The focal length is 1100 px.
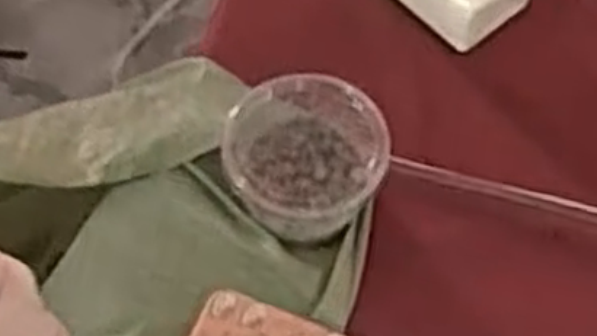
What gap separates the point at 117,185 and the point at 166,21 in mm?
830

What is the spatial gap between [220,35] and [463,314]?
327 millimetres

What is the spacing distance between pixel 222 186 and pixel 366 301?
0.443ft

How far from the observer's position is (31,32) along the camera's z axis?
161.1 cm

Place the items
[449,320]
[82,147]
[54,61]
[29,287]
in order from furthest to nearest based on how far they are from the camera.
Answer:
[54,61] → [82,147] → [449,320] → [29,287]

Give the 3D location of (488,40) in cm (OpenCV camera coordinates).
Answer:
(15.4, -10.4, 89.1)

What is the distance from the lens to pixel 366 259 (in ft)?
2.558

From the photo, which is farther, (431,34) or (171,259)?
(431,34)

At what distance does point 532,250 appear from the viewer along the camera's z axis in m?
0.802

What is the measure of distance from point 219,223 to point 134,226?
0.062 meters

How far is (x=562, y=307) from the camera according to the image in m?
0.777

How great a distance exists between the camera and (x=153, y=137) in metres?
0.830

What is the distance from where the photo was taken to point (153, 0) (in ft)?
5.328

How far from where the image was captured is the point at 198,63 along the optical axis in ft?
2.843

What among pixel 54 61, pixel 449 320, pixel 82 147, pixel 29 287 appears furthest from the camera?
pixel 54 61

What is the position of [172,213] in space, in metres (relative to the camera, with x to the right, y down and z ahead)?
(-0.092, 0.033, 0.802)

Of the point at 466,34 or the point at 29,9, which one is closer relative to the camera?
the point at 466,34

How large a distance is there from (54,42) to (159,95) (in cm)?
78.6

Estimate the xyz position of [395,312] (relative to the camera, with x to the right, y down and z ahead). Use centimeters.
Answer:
(6.7, 10.0, 76.3)

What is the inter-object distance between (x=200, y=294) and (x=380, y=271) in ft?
0.420

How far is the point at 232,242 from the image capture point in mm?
787

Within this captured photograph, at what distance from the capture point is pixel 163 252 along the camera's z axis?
78.8cm
